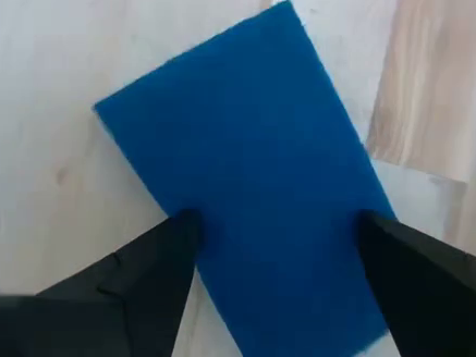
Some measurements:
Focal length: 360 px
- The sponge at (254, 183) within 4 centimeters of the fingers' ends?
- Yes
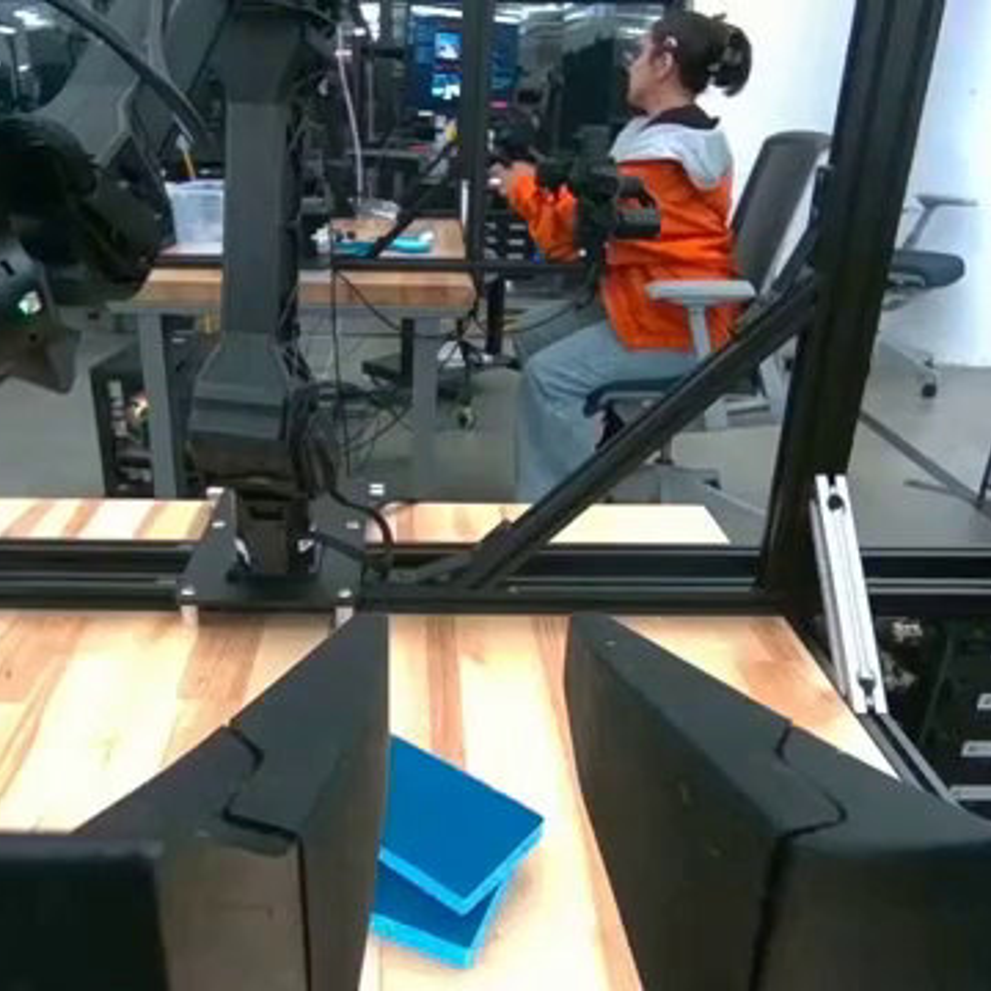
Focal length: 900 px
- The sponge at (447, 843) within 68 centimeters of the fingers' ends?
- Yes
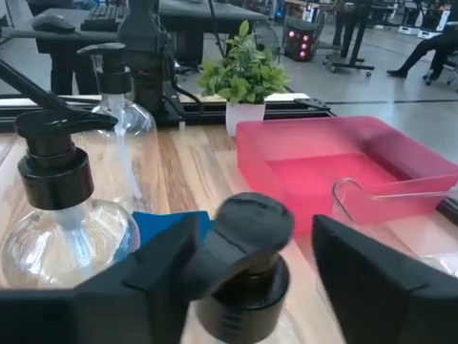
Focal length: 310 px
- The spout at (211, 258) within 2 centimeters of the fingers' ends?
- No
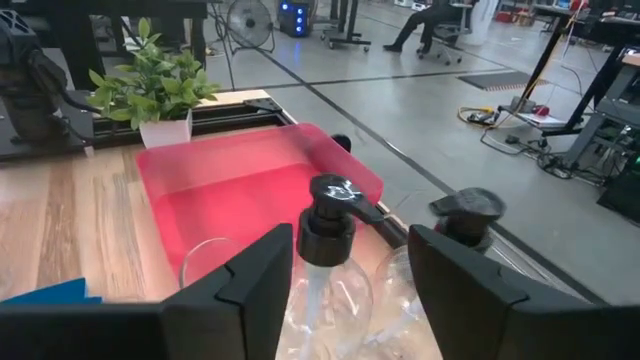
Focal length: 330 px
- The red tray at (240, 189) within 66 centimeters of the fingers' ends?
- Yes
